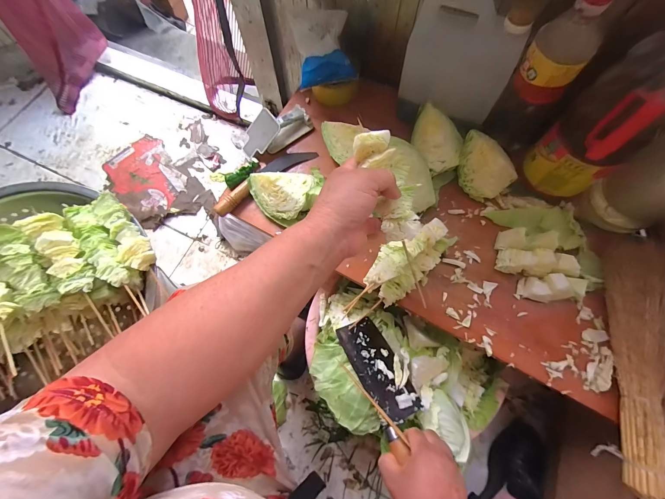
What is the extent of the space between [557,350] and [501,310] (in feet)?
0.324

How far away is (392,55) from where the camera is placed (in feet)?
1.923

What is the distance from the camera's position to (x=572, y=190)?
1.590 feet

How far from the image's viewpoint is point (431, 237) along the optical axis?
468 mm

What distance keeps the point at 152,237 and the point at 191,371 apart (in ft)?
2.488

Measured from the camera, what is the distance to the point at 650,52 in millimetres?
342

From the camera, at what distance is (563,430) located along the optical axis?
0.605m

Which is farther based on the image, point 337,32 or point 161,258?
point 161,258

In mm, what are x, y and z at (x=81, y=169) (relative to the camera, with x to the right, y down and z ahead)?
(-761, -242, 916)

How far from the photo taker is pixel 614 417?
17.35 inches

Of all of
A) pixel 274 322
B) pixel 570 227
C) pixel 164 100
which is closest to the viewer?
pixel 274 322

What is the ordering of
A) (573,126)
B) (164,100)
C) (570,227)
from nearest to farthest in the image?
(573,126)
(570,227)
(164,100)

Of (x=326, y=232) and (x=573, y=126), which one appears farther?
(x=573, y=126)

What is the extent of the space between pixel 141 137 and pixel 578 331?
1.228 meters

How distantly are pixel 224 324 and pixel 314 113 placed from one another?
53.9cm

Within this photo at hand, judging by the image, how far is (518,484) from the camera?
1.898ft

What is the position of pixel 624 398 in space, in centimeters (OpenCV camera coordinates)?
(41.9, 21.4, 43.3)

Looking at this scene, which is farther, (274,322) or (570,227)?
(570,227)

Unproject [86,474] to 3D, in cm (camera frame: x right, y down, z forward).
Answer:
(-13.6, 12.4, 16.6)

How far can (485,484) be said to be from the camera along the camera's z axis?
0.649 m

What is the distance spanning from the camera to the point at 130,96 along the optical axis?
1034 millimetres

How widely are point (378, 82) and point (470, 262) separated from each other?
0.405 meters

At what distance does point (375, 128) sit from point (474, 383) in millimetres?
562
